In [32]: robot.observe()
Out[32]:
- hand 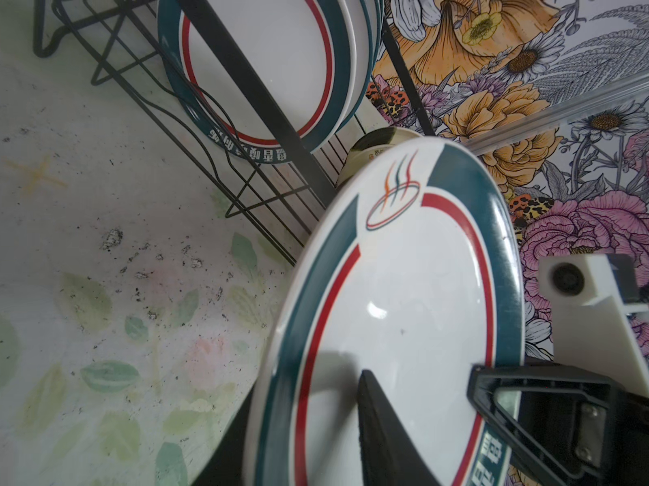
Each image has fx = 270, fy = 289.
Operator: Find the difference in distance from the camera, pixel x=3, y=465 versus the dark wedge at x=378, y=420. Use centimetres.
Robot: Approx. 8 centimetres
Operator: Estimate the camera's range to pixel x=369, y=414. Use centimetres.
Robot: Approx. 8 centimetres
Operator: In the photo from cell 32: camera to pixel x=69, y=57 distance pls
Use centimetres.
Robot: Approx. 21 centimetres
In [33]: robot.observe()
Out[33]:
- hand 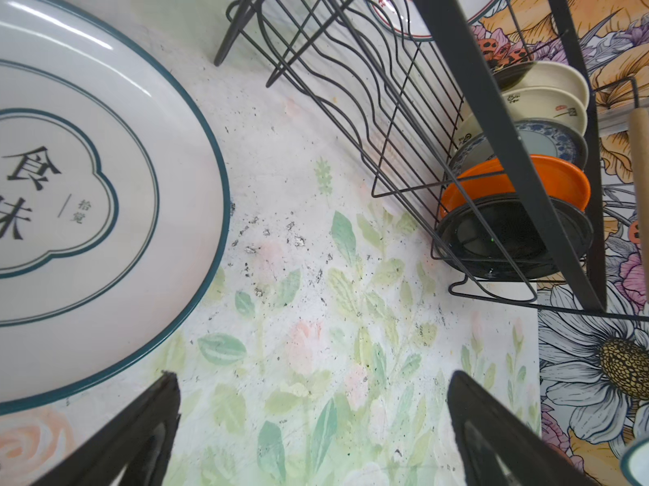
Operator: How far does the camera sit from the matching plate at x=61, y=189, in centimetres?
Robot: Approx. 13 centimetres
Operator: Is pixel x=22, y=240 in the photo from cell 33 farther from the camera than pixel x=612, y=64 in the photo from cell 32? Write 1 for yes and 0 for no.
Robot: 0
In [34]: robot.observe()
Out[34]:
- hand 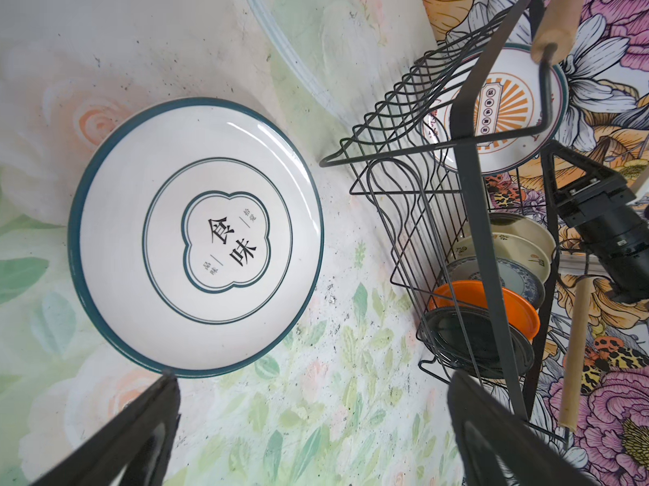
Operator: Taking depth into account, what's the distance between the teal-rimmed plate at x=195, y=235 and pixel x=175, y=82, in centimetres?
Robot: Approx. 11 centimetres
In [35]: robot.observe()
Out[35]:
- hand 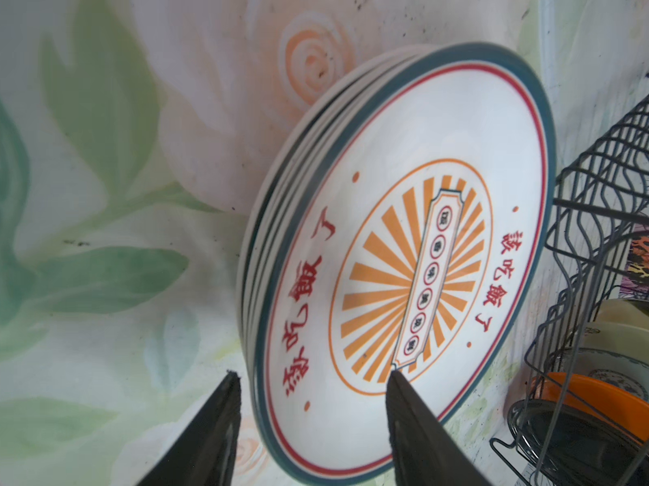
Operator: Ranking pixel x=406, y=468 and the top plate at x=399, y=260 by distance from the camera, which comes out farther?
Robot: The top plate at x=399, y=260
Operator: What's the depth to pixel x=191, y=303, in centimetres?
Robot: Approx. 10 centimetres
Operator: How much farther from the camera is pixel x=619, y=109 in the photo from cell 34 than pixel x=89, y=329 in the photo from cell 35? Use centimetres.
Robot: 37 centimetres
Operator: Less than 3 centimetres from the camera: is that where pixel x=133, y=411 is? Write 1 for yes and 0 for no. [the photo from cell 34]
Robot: 0
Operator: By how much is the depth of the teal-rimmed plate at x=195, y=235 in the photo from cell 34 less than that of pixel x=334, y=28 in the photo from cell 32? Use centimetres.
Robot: 4 centimetres
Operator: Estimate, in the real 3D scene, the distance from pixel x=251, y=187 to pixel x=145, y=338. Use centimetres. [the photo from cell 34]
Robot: Approx. 12 centimetres
